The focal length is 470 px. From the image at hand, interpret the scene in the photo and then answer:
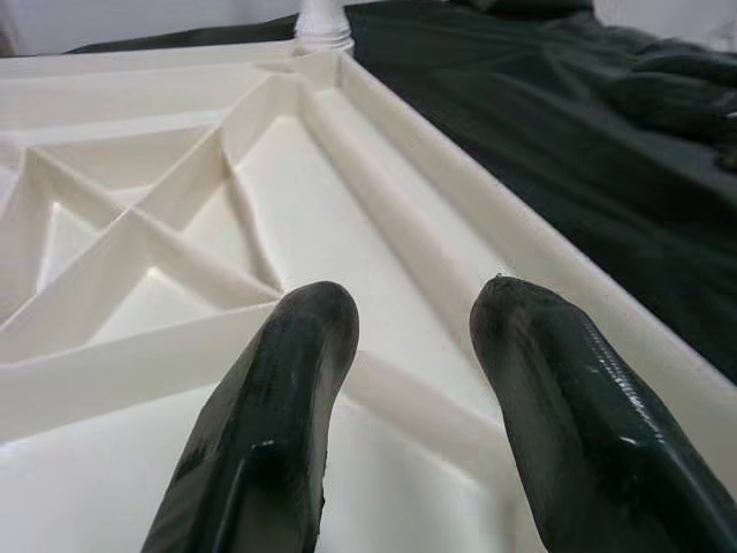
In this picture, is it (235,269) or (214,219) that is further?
(214,219)

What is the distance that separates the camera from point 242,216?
0.21 metres

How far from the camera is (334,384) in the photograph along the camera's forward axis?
0.08 m

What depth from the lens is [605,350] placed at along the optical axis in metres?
0.07

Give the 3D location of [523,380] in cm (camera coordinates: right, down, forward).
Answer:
(2.4, 1.7, 7.5)

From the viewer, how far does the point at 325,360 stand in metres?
0.07

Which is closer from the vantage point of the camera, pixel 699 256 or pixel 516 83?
pixel 699 256

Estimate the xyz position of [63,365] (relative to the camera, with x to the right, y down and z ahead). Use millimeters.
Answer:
(-88, 26, 130)

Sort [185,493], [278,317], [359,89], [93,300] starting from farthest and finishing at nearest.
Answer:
[359,89] > [93,300] > [278,317] > [185,493]

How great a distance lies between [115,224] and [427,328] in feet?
0.40

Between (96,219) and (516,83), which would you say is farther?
(516,83)

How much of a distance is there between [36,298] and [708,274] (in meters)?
0.28

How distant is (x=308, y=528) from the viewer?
6.4 centimetres

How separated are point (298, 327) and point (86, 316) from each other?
0.376 ft

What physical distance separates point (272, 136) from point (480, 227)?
0.448 feet

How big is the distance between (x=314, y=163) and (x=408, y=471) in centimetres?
16.7

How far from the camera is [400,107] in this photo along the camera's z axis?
249 millimetres

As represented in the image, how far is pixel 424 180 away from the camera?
0.730ft

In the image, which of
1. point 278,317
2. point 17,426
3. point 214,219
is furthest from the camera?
point 214,219

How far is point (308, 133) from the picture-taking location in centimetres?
26.8

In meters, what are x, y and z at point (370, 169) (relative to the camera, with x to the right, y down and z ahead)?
(-0.002, -0.050, 0.219)

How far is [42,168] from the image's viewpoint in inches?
7.81

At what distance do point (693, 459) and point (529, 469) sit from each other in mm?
23
